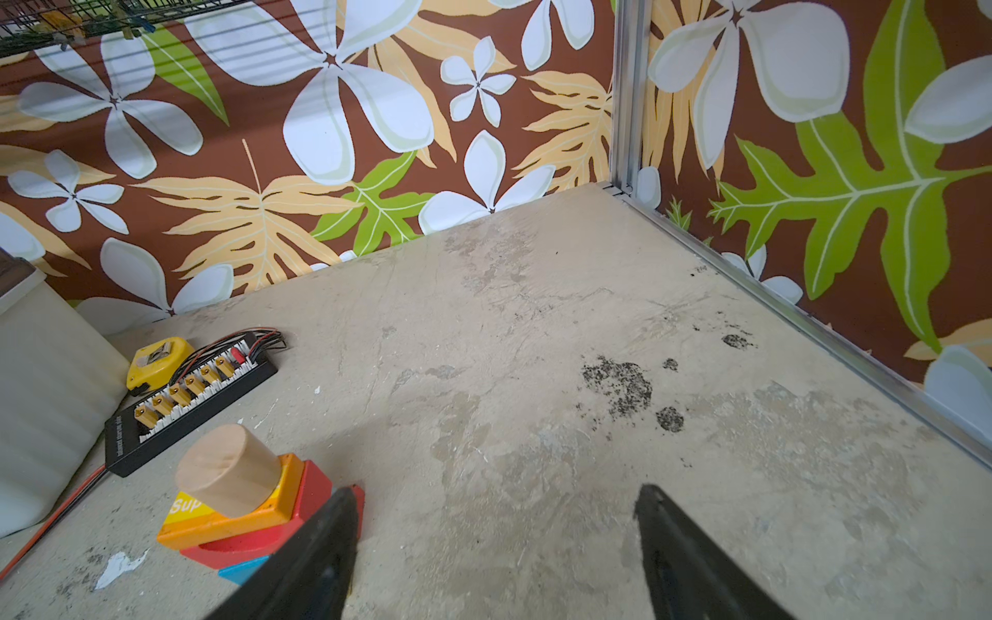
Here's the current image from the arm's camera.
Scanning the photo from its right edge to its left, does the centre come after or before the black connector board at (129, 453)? before
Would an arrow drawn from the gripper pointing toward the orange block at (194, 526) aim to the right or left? left
